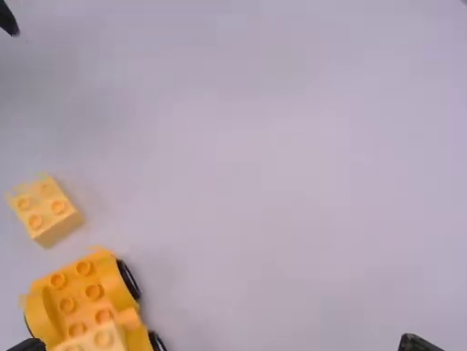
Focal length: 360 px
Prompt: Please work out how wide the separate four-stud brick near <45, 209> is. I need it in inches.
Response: about 1.3 in

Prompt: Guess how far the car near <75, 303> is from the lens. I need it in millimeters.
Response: about 203 mm

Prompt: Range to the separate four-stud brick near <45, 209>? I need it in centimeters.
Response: about 23.0 cm

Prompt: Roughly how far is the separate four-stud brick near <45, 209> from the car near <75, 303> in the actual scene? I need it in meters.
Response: about 0.067 m

